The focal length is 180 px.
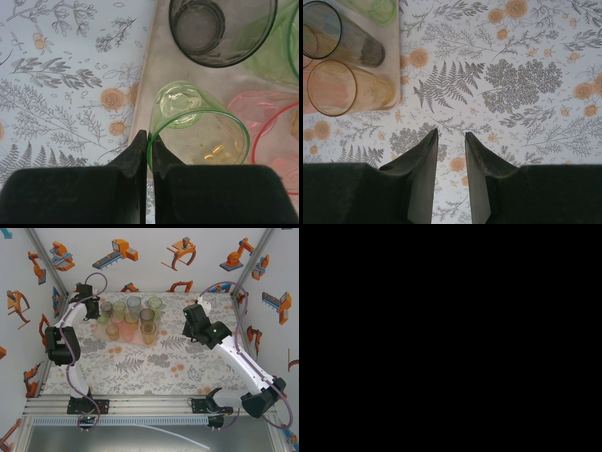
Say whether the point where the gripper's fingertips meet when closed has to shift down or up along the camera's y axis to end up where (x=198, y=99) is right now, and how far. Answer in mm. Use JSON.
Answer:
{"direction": "up", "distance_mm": 34}

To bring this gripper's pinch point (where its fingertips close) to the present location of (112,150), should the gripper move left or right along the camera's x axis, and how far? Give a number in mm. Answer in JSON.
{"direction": "left", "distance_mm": 49}

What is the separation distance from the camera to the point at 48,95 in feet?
0.75

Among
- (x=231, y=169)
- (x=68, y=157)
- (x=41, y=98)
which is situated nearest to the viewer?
(x=231, y=169)

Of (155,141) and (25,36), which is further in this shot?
(25,36)

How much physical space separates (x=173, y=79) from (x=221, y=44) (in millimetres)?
64

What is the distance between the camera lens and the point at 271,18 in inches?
4.97

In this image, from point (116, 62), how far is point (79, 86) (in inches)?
2.15

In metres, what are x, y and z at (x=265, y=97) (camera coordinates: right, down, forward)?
(0.143, -0.018, 0.220)

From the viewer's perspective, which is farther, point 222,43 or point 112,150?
point 112,150

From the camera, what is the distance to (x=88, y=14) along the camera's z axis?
201mm

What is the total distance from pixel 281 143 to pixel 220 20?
17.5 centimetres

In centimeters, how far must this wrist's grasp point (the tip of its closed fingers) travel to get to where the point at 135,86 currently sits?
9.0

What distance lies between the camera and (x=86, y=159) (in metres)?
0.26

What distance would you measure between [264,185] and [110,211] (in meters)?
0.03

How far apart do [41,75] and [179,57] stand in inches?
6.57

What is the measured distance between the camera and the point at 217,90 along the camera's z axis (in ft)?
0.72

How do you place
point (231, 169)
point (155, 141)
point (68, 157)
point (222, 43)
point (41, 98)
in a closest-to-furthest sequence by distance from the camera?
point (231, 169) → point (155, 141) → point (222, 43) → point (41, 98) → point (68, 157)

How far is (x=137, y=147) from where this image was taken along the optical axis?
10.6 cm

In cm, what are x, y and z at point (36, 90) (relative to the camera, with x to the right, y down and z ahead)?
(-14.0, -2.7, 22.8)

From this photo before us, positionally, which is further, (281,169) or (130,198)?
(281,169)

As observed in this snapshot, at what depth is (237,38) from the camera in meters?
0.20

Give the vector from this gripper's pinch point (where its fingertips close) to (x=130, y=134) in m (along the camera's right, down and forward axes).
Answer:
(-0.023, 0.008, 0.080)

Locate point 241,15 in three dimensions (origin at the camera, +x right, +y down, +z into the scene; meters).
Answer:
(0.100, -0.104, 0.194)

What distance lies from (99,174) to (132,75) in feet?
0.64

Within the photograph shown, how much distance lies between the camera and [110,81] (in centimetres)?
22.2

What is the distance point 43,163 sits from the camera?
259 millimetres
